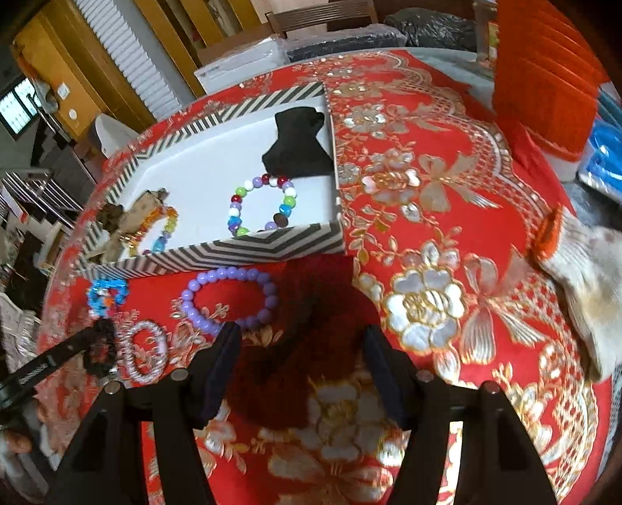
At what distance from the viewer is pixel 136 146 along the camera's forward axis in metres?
0.48

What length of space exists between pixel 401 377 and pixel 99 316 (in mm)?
291

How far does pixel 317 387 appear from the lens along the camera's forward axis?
0.12 m

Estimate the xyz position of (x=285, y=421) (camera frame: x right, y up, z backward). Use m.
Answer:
(-0.013, -0.094, -0.111)

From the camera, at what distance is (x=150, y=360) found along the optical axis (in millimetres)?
151

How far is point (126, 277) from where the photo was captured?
19.8 cm

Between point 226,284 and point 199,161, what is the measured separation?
19.8 cm

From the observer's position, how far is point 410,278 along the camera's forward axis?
13.7 cm

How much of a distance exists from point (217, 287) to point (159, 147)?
0.967 ft

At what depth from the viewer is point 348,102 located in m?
0.27

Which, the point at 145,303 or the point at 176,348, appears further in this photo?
the point at 145,303

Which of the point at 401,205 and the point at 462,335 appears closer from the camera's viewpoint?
the point at 462,335

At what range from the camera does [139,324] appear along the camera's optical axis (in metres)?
0.17

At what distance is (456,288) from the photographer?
0.12 meters

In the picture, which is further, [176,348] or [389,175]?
[389,175]

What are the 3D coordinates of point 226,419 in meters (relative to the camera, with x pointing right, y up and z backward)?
(-0.051, -0.103, -0.117)

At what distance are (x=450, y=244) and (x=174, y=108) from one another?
1.31 metres
